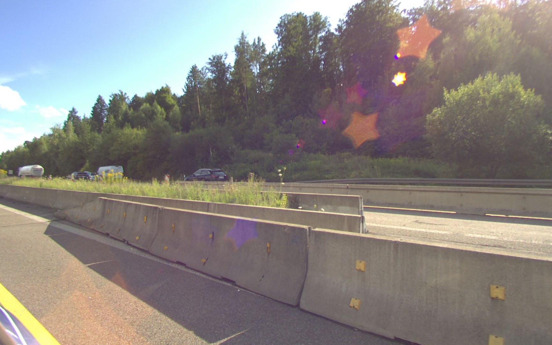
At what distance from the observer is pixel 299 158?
41119 millimetres

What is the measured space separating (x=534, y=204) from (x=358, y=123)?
43577 mm

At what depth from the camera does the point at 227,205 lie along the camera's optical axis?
6.41 meters

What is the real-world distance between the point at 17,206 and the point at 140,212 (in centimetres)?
1291

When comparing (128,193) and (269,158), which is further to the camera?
(269,158)

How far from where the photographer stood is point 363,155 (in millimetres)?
36786

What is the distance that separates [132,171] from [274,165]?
95.5 ft

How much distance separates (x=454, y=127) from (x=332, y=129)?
92.2 feet

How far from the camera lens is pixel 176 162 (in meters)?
47.1

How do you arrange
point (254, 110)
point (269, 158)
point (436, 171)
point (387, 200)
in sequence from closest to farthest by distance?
point (387, 200) → point (436, 171) → point (269, 158) → point (254, 110)

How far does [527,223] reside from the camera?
26.1 feet

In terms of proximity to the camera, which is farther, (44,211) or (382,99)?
(382,99)

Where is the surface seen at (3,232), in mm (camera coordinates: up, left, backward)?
(-1508, 7070, -8013)

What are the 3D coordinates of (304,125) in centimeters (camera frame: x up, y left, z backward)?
(656, -404, -4553)

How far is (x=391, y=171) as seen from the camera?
29.0 metres

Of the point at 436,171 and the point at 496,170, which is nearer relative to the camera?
the point at 496,170

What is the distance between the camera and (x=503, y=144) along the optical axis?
791 inches

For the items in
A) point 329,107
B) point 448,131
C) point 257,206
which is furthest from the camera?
point 329,107

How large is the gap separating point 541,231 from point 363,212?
3.83 meters

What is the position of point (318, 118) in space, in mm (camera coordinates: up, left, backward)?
(9576, -7657, -57933)

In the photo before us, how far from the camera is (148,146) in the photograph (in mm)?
50108

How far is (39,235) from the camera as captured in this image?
7585mm

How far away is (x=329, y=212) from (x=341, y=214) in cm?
58
